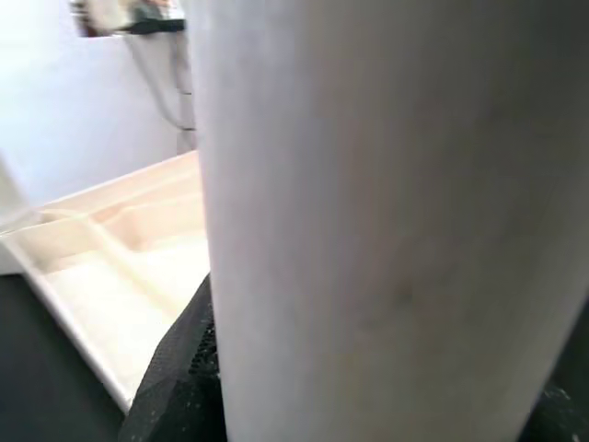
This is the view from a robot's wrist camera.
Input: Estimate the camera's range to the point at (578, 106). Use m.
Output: About 0.040 m
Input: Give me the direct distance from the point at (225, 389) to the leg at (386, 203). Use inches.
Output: About 1.6 in
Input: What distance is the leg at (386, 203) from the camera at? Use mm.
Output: About 43 mm
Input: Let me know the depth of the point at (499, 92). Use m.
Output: About 0.039 m
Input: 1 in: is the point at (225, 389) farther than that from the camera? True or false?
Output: True
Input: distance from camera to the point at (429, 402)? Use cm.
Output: About 5.5 cm
